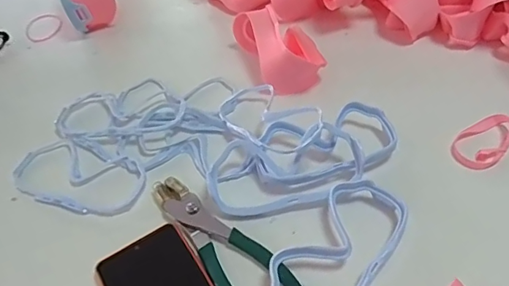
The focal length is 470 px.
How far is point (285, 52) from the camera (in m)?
0.561
